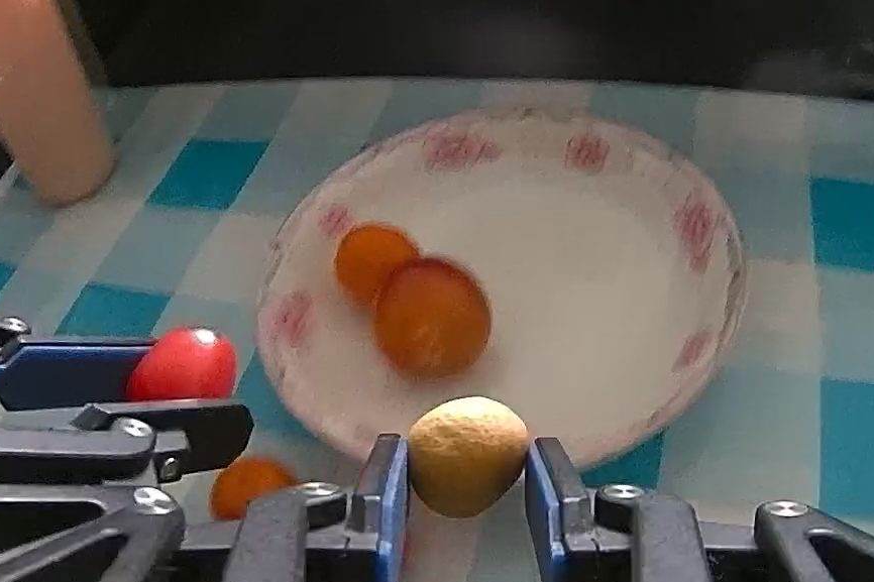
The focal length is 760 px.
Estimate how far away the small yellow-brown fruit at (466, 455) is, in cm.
14.4
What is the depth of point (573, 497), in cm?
10.8
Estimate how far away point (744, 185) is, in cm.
32.8
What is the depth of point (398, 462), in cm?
12.5
